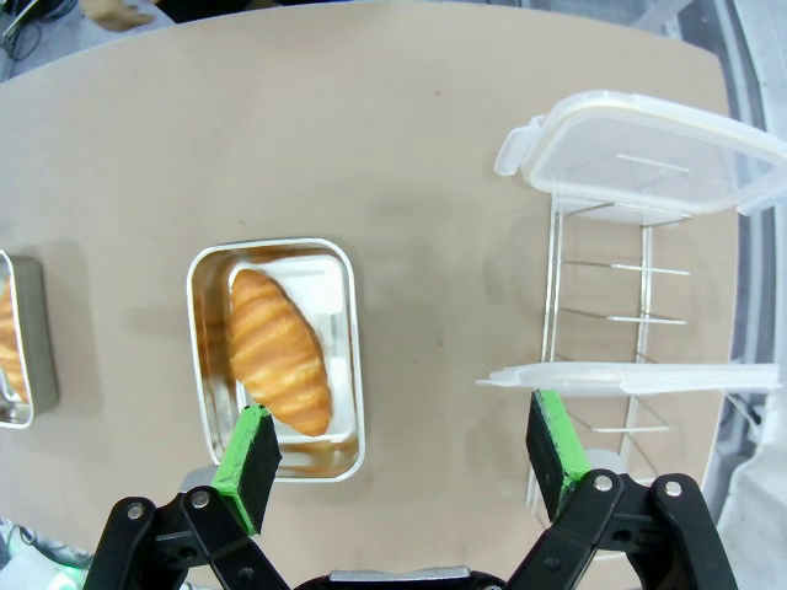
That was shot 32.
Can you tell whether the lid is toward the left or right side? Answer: Right
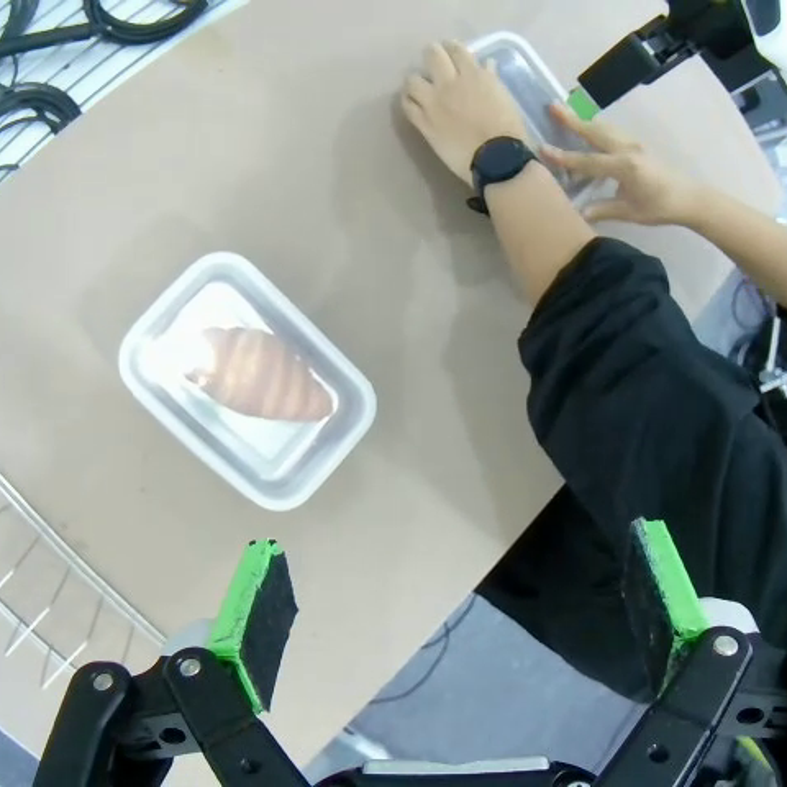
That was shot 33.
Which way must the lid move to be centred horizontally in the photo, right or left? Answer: Right
